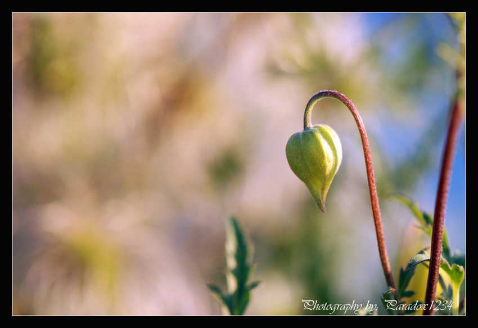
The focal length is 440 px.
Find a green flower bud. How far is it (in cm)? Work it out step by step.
Position in the image: (315, 159)
Edges: (312, 126), (324, 213)
Apparent size = √((324 - 312)² + (213 - 126)²) = 88 px
Physical size ≈ 2.5 cm
Depth = focal length × physical size / apparent size = 440 × 2.5 / 88 = 12.5 cm
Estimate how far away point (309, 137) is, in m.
0.127
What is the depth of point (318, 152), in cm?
12.6
